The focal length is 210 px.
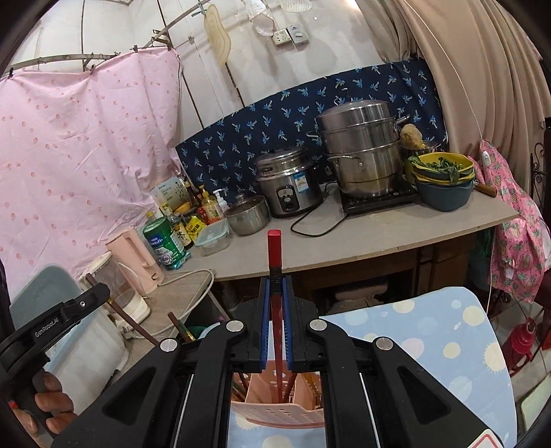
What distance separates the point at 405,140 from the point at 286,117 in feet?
1.816

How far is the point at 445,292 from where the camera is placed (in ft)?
1.118

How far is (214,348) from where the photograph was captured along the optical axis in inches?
2.45

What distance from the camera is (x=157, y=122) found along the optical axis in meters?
0.918

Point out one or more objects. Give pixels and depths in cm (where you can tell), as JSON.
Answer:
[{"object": "pink spotted sheet", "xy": [86, 138]}, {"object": "small lidded pot", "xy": [248, 214], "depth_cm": 84.3}, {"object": "rice cooker", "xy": [288, 183], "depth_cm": 80.3}, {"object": "tall steel steamer pot", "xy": [362, 152], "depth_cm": 59.9}, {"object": "red chopstick", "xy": [274, 252], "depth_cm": 11.0}]

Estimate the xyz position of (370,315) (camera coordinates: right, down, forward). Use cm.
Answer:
(19.4, 17.6, 39.2)

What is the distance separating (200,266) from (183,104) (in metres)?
1.006

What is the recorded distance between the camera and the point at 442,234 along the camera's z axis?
1.496ft

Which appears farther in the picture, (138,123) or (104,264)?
(138,123)

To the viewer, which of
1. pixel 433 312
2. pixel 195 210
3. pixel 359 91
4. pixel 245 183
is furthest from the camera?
pixel 245 183

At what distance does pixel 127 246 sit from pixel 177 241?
0.834 feet

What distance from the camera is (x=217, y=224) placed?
3.019 feet

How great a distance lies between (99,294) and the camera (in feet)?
0.486

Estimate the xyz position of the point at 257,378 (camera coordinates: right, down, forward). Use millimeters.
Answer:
(-28, 208, 251)

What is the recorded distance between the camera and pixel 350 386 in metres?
0.045

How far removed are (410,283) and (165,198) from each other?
124.3 centimetres

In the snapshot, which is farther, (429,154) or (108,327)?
(429,154)

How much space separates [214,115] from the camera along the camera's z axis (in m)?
1.075
